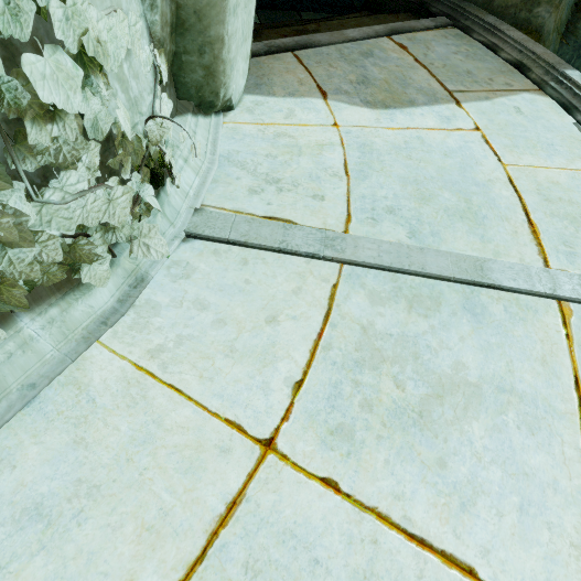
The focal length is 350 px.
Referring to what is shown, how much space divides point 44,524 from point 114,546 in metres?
0.28

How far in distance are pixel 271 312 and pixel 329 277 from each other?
1.42 feet

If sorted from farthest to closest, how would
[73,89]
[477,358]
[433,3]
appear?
1. [433,3]
2. [477,358]
3. [73,89]

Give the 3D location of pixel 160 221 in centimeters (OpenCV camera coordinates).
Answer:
(-78, -42, 216)

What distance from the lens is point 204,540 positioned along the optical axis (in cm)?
141

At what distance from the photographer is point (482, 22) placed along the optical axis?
4531mm

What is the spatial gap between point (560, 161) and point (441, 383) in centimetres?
271

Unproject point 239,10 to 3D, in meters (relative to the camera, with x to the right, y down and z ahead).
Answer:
(-0.33, -1.87, 2.31)

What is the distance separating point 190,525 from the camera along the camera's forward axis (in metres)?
1.44

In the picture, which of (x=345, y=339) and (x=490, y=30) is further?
(x=490, y=30)

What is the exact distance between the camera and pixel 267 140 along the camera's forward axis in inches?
112

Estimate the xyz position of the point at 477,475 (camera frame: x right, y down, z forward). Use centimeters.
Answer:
(86, 85, 161)

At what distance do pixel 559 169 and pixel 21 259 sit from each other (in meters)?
3.95

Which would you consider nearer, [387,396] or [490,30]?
[387,396]

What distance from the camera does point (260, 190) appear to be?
2520 millimetres

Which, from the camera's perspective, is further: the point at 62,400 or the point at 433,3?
the point at 433,3

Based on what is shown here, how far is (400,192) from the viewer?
265cm

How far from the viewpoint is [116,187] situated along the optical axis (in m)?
1.64

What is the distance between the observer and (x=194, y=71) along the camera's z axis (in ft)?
8.05

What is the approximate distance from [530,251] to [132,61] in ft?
9.06

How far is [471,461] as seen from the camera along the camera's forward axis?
164 cm

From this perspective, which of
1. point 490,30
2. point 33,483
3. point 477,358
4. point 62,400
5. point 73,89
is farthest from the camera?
point 490,30

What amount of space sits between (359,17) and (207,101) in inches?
142
